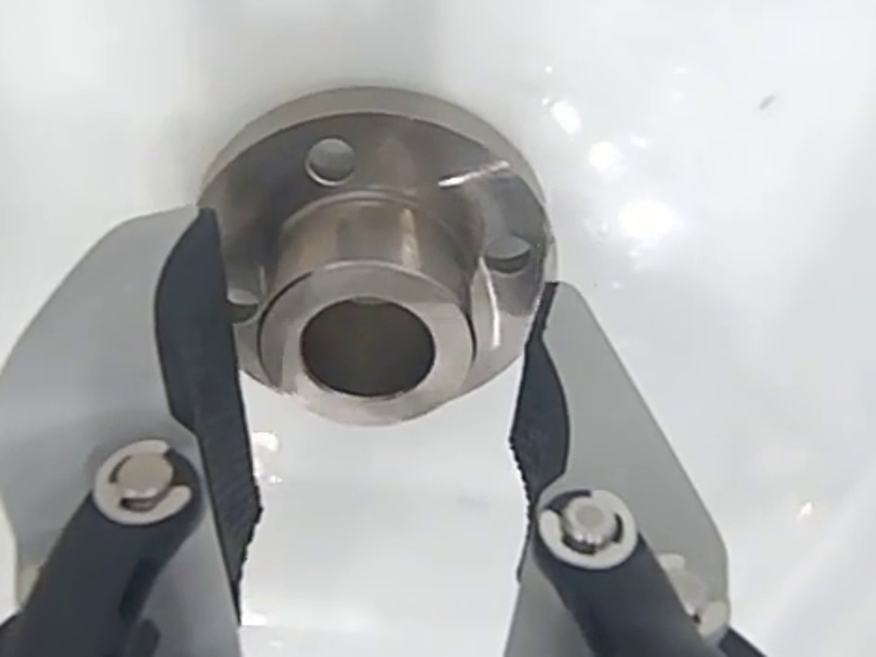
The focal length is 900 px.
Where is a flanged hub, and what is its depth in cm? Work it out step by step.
Position in the image: (367, 242)
Opposite edges: (345, 89), (423, 415)
Size in the image = √((423 − 345)² + (415 − 89)²) = 335 px
True size ≈ 4.9 cm
Distance from the camera = focal length × true size / size in the image = 900 × 4.9 / 335 = 13.2 cm
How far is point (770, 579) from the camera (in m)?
0.199
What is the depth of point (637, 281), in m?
0.146
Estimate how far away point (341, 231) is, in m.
0.124
